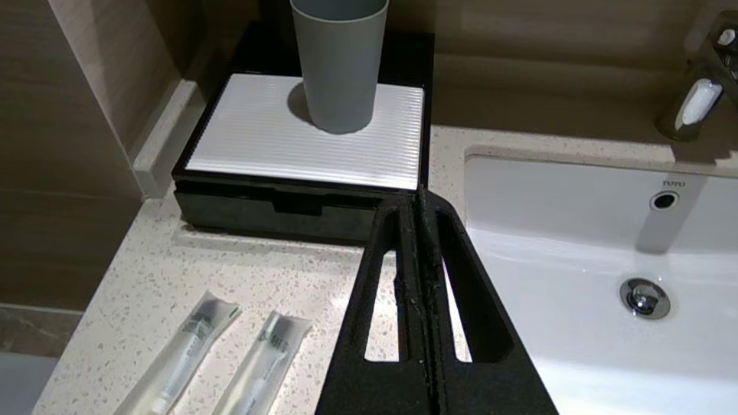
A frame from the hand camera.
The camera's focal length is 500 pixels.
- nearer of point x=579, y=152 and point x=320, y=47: point x=320, y=47
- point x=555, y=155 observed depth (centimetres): 54.5
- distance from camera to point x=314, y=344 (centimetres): 38.8
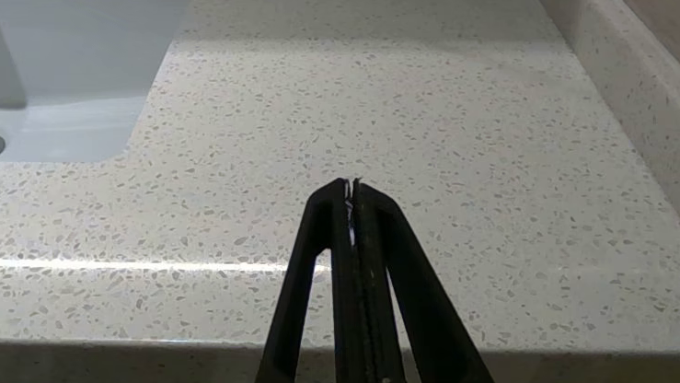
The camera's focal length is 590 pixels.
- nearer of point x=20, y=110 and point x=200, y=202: point x=200, y=202
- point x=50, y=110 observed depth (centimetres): 62.0
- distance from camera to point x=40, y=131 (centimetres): 60.0
